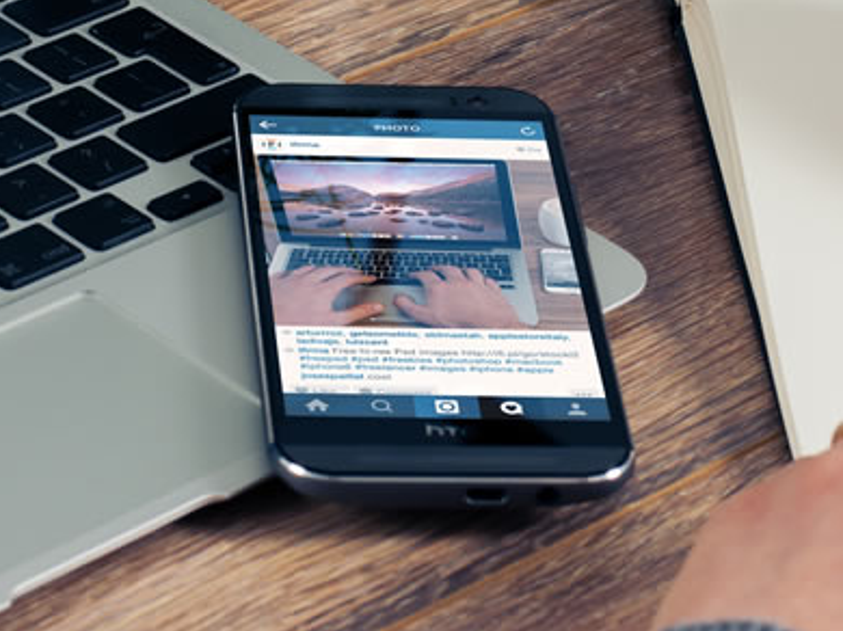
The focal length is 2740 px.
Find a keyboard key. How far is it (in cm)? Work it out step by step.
Position in the image: (186, 122)
Edges: (135, 148), (262, 83)
Span in the image = √((262 − 135)² + (148 − 83)²) = 143 px
Actual span ≈ 3.3 cm
Depth = focal length × actual span ÷ span in the image = 2740 × 3.3 ÷ 143 = 63.2 cm
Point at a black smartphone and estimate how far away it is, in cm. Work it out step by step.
Position in the image: (422, 301)
Edges: (323, 85), (522, 504)
Span in the image = √((522 − 323)² + (504 − 85)²) = 464 px
Actual span ≈ 9.8 cm
Depth = focal length × actual span ÷ span in the image = 2740 × 9.8 ÷ 464 = 57.9 cm
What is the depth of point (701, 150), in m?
0.672
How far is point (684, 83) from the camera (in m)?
0.695
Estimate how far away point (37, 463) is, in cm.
55.2
